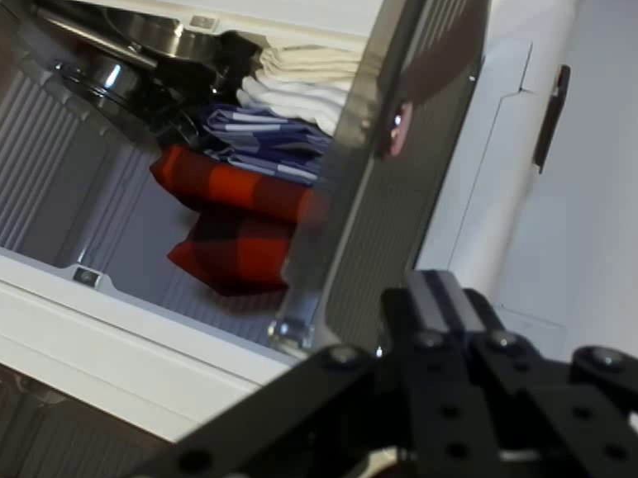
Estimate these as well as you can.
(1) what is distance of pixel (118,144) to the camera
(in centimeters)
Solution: ~71.9 centimetres
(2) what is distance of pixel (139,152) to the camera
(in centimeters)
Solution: ~72.2 centimetres
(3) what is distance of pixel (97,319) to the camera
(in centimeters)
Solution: ~35.7 centimetres
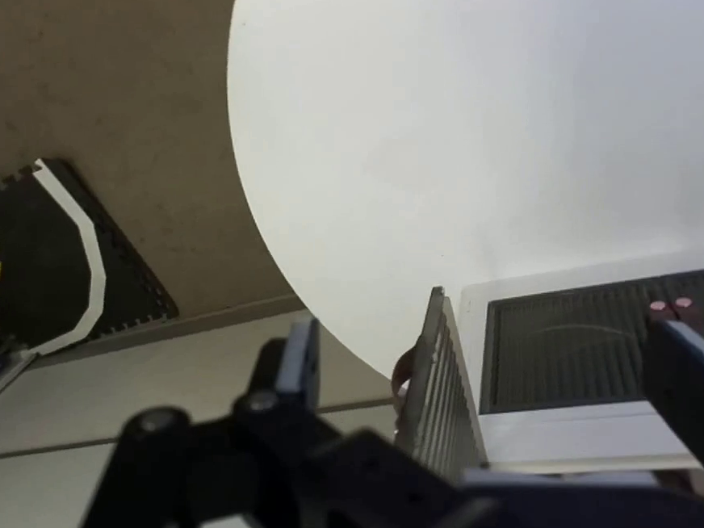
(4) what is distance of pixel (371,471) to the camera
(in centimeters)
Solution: ~8.8 centimetres
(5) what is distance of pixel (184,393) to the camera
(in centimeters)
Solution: ~168.2 centimetres
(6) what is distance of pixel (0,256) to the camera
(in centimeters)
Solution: ~206.2 centimetres
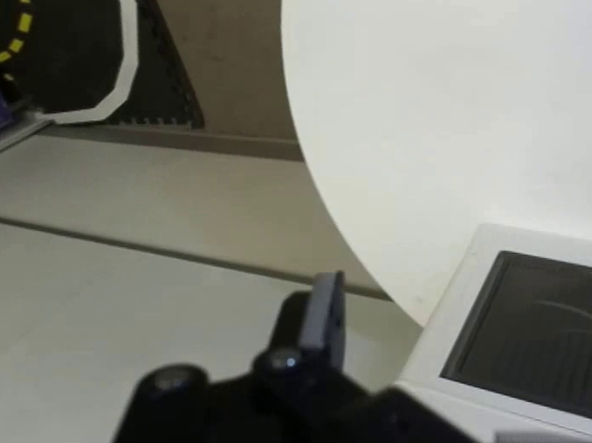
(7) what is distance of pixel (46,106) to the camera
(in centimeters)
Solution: ~240.9 centimetres
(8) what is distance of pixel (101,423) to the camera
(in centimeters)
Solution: ~117.0 centimetres
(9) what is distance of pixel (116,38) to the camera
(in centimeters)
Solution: ~202.1 centimetres
